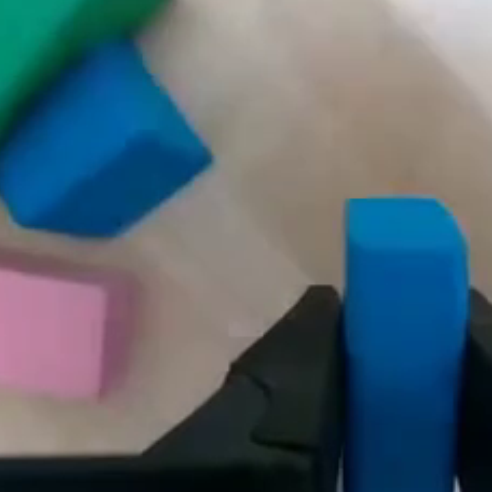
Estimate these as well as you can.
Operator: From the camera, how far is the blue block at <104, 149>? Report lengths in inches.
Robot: 4.7 in
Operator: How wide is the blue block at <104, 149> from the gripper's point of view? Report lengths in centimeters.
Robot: 3.5 cm
